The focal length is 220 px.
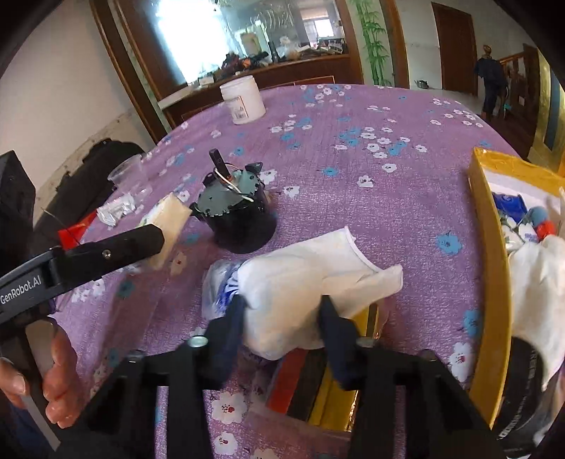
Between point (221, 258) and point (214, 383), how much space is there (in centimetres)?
14.4

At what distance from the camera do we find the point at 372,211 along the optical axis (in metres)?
0.187

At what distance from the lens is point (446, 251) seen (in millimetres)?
139

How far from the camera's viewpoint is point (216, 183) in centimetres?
18.6

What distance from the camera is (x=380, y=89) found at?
0.417m

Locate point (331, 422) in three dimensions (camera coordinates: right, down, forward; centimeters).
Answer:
(2.8, 9.5, 8.4)

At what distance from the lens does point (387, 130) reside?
0.932 feet

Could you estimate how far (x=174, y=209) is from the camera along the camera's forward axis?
137 millimetres

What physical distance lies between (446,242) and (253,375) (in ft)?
0.606

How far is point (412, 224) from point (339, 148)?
0.159 meters

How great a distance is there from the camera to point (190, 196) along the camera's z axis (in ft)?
0.969

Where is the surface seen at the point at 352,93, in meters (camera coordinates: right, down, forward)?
(0.187, -0.377, 0.425)

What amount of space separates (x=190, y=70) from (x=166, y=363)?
5.665 ft

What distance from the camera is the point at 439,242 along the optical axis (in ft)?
0.482

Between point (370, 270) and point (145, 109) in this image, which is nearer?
point (370, 270)

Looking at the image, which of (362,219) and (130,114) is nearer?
(362,219)

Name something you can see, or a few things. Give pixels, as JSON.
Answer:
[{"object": "large wood-framed mirror", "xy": [219, 31]}]
